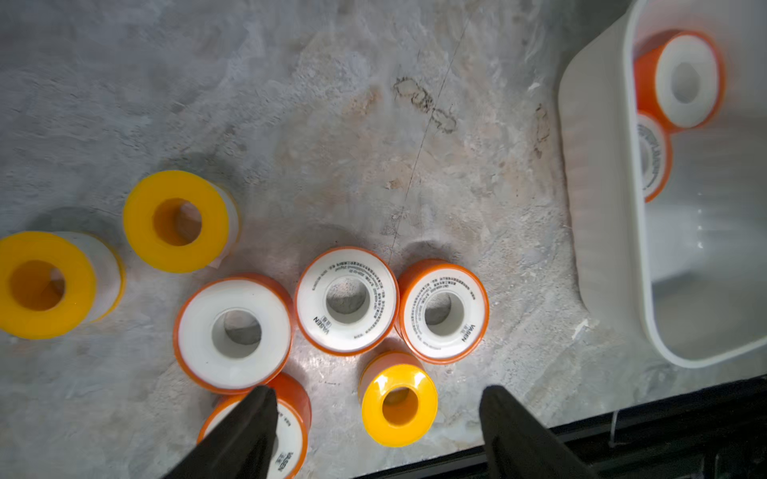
(1) Which side border of the image, right or left, has more space between it and the white storage box at (672, 256)?
Solution: left
(2) To move the white storage box at (672, 256) farther from the frame's centre, would a left or right pan of the camera help?
Solution: left
